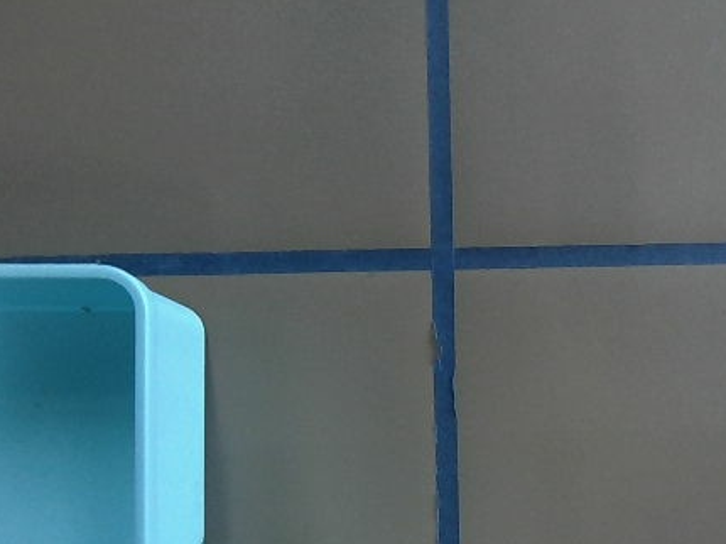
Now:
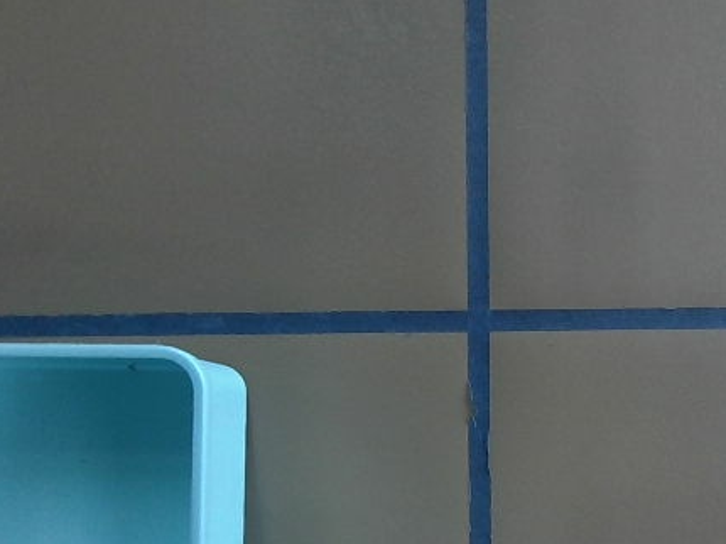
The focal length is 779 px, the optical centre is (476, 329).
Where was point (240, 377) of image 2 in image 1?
[197, 317]
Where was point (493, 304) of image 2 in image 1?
[457, 242]
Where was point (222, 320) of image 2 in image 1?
[178, 260]
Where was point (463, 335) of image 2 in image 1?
[427, 273]
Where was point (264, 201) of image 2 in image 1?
[220, 138]
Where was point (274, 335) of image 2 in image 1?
[232, 275]
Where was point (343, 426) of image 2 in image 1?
[305, 368]
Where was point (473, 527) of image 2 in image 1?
[440, 469]
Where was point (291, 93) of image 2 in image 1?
[246, 27]
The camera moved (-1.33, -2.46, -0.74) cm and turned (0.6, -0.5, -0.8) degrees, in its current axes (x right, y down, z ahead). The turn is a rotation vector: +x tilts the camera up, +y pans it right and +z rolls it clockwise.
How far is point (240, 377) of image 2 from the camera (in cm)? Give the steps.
Match in image 1: (197, 317)
Lens distortion: small
Without the rotation = (197, 317) rotated by (-0.6, 0.5, 0.8) degrees = (205, 321)
Shift in y = 321 - 377 = -56 px
Pixels from centre = 321 - 329 = -8 px
Depth = (focal length * move down - pixels from centre * move ahead) / shift = (779 * (-2.46) - (-8) * (-0.74)) / (-56) = (-1916.34 - 5.92) / (-56) = -1922.26 / (-56) = 34.3 cm
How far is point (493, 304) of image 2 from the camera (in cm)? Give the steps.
Match in image 1: (457, 242)
Lens distortion: small
Without the rotation = (457, 242) rotated by (-0.6, 0.5, 0.8) degrees = (465, 250)
Shift in y = 250 - 304 = -54 px
Pixels from centre = 250 - 329 = -79 px
Depth = (focal length * move down - pixels from centre * move ahead) / shift = (779 * (-2.46) - (-79) * (-0.74)) / (-54) = (-1916.34 - 58.46) / (-54) = -1974.8 / (-54) = 36.6 cm
